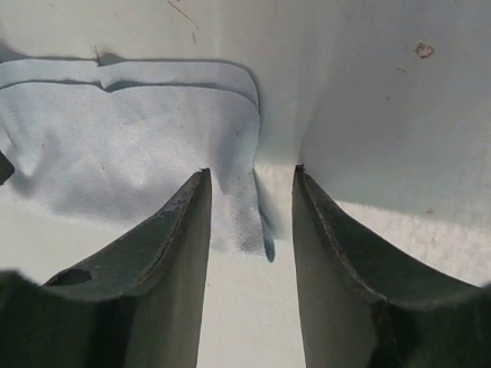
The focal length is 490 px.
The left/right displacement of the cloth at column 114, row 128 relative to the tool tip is 0.049m to the left.
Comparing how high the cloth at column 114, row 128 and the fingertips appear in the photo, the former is higher.
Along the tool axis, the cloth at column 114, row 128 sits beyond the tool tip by 0.029m.
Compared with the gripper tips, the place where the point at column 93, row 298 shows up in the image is lower.
